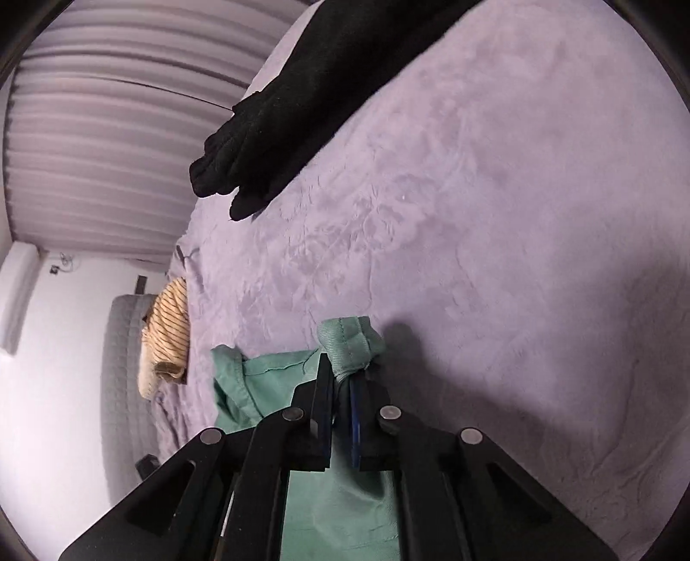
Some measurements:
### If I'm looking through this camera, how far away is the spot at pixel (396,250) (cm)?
Around 14.3 cm.

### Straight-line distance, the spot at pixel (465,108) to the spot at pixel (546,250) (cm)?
I get 8.9 cm.

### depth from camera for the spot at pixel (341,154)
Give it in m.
I'd say 0.204 m.

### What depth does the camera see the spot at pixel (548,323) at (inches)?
I'd say 3.0 in.

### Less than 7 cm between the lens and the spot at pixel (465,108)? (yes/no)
no

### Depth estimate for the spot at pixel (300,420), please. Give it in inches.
About 3.0 in from the camera.

